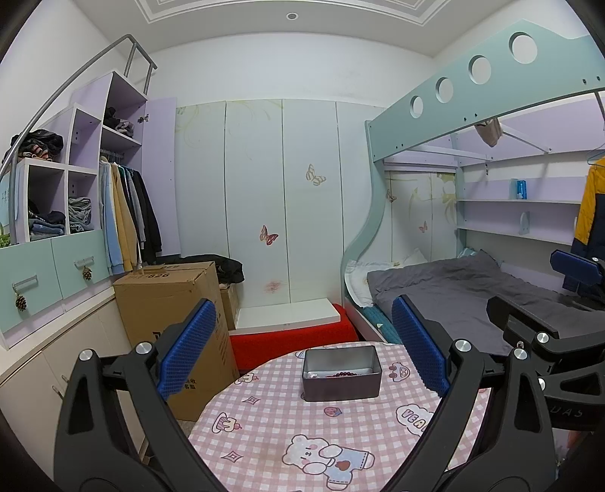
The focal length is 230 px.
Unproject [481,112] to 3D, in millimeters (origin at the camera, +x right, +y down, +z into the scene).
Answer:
(638, -434, 571)

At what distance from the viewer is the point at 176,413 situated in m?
0.823

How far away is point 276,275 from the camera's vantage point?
156.9 cm

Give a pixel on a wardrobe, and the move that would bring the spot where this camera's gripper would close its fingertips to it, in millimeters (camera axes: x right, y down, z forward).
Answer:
(265, 197), offset (-253, -269, 1372)

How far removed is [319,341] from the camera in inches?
50.30

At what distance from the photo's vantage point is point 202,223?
4.753ft

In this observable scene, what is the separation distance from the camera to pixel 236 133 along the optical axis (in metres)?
1.424

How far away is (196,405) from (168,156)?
149.2 centimetres

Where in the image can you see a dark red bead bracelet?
[344, 374]

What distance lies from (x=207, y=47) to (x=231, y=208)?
4.451 ft

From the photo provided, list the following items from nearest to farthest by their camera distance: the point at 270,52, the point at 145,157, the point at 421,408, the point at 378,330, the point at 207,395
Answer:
the point at 421,408 → the point at 207,395 → the point at 378,330 → the point at 145,157 → the point at 270,52

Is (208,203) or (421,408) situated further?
(208,203)

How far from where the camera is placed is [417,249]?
5.621 ft

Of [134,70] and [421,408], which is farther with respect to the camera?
[134,70]

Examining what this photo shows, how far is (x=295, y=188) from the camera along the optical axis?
1.528m

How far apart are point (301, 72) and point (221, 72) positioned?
607mm

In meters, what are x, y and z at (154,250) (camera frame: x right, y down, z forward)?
(-0.928, 0.106, 1.241)

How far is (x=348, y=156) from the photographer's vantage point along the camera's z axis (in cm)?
156.1

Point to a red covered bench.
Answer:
[291, 340]

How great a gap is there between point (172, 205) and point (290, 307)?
1.042m

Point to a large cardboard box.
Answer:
[171,321]

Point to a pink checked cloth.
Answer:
(287, 428)
